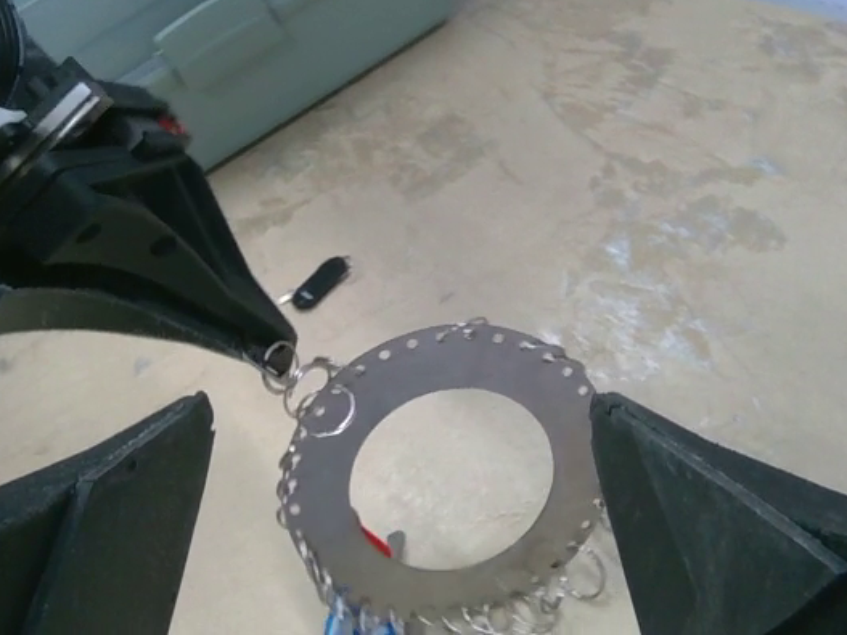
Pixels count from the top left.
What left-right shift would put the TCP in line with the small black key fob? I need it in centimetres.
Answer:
left: 6
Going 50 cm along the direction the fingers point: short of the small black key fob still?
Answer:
nope
